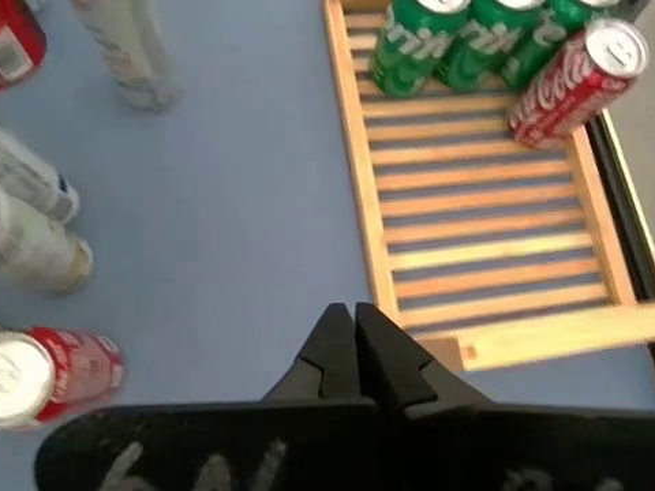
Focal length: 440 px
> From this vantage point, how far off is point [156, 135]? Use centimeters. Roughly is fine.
43 centimeters
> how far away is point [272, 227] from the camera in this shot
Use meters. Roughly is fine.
0.42 meters
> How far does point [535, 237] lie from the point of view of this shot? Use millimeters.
450 millimeters
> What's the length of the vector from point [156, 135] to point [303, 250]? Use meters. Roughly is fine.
0.18 meters
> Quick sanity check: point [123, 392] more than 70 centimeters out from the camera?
Nope
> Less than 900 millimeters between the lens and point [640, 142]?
Nope
